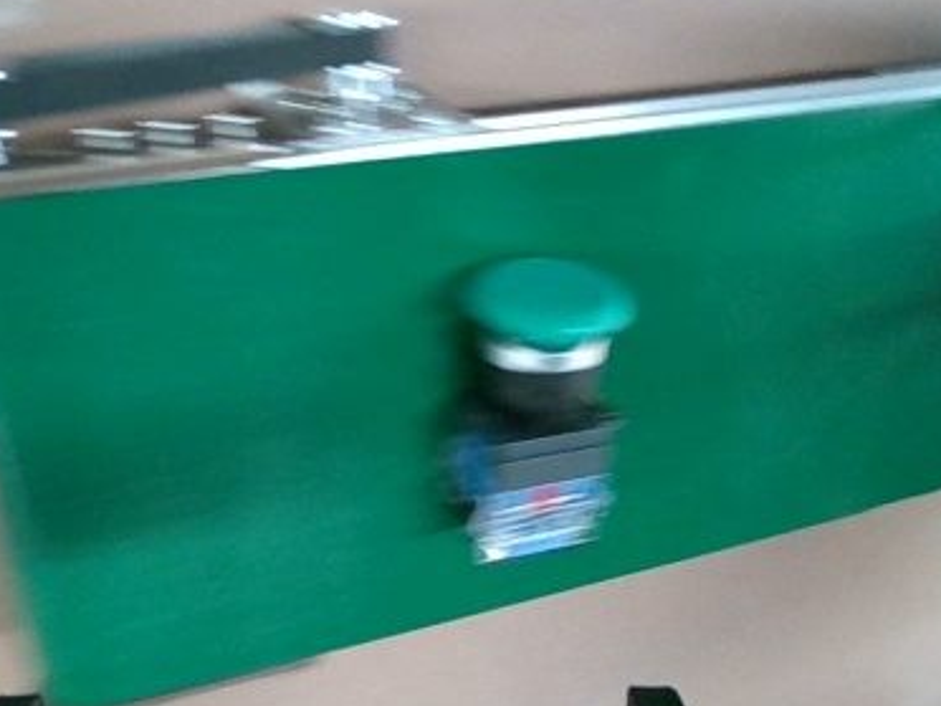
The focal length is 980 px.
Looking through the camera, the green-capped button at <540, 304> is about 25.0 cm away.
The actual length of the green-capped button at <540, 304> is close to 4.5 cm.
